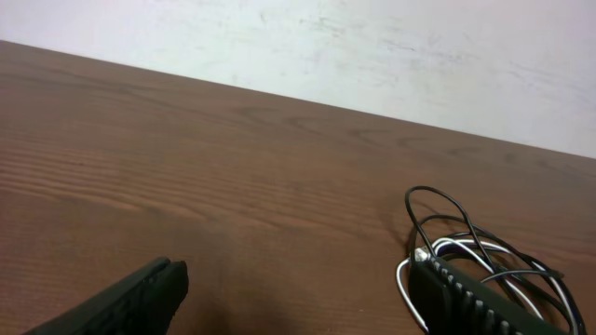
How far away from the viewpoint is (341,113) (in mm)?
597

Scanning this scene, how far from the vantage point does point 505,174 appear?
1.794 feet

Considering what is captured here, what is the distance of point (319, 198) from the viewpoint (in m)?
0.373

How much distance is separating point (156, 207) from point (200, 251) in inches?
2.83

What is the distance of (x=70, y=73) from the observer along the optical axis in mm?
484

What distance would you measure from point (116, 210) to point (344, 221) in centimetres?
23.5

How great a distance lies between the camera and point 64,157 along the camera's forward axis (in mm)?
329

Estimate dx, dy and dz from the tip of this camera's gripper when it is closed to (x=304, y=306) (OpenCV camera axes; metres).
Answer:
(0.004, 0.083, 0.158)

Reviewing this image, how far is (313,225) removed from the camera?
0.333 m

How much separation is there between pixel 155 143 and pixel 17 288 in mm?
209

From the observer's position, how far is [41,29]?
0.517 metres

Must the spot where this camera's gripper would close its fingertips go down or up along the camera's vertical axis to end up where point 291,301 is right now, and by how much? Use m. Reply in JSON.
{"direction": "down", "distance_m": 0.080}

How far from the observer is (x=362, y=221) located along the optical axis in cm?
35.7

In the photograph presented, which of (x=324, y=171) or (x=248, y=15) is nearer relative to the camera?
(x=324, y=171)

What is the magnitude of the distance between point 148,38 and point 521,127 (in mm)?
791

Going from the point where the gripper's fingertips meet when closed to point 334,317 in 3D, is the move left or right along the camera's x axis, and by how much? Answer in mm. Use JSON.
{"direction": "right", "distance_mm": 30}

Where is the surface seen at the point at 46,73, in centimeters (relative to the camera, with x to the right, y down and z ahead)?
(-39.4, -14.5, 46.4)

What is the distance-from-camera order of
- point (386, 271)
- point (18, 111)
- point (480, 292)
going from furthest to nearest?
point (18, 111)
point (386, 271)
point (480, 292)

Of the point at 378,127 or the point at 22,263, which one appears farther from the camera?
the point at 378,127

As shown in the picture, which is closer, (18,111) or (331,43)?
(18,111)

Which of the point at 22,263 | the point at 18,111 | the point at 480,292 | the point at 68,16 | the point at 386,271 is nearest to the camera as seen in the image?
the point at 480,292

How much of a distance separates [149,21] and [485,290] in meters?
0.609

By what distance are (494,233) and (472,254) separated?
3.46 inches

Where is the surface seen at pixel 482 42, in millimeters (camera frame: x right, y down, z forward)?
(343, -235, 563)

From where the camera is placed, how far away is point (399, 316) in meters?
0.266

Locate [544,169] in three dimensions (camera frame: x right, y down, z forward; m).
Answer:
(0.492, 0.004, 0.604)

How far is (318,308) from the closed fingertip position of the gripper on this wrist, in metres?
0.183
